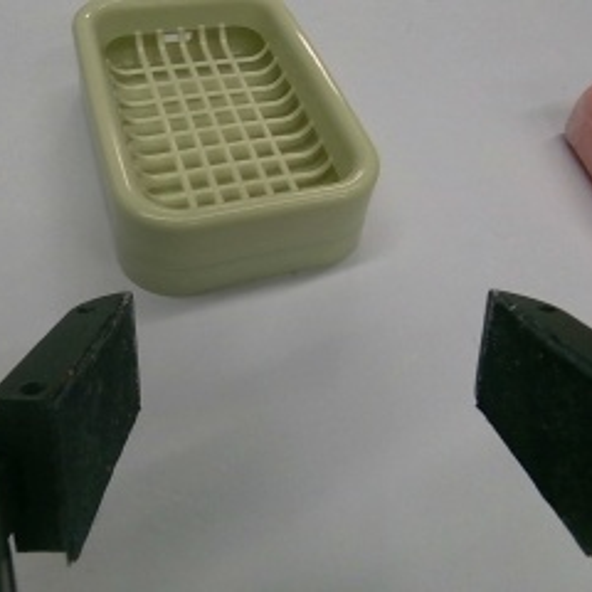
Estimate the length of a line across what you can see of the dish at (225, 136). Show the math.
Actual size ≈ 8.5 cm
Edge pixels: (100, 156), (350, 106)
Size in pixels = √((350 − 100)² + (156 − 106)²) = 255 px
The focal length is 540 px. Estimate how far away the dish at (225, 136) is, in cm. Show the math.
Depth = focal length × actual size ÷ size in pixels = 540 × 8.5 ÷ 255 = 18.0 cm
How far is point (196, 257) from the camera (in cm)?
15.9
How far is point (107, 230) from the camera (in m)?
0.18
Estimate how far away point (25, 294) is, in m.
0.17
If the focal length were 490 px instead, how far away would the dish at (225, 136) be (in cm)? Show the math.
Depth = focal length × actual size ÷ size in pixels = 490 × 8.5 ÷ 255 = 16.3 cm
